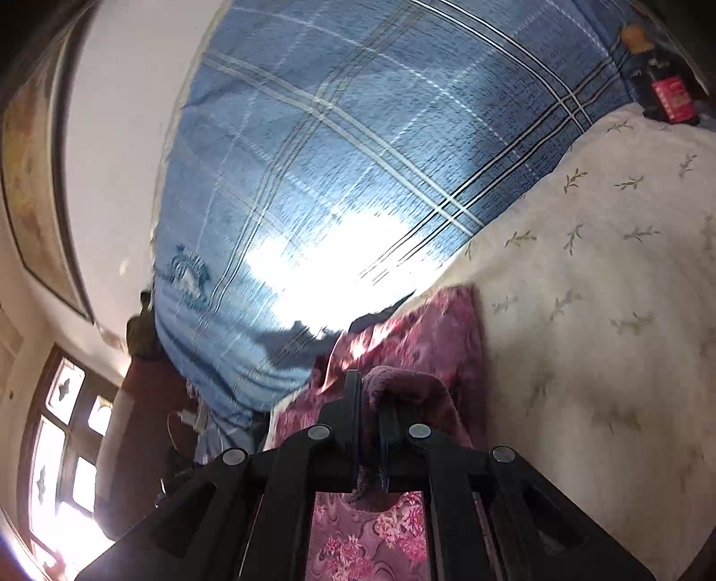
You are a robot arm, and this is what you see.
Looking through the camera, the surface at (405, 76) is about 17 cm away.
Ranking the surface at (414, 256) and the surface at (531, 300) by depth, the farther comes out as the surface at (414, 256).
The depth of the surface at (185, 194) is 33 cm.
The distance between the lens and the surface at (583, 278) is 12 cm.
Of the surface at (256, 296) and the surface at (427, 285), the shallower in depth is the surface at (427, 285).
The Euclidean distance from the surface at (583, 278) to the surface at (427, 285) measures 17 cm.
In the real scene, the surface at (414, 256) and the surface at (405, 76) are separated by 17 cm, point to point.
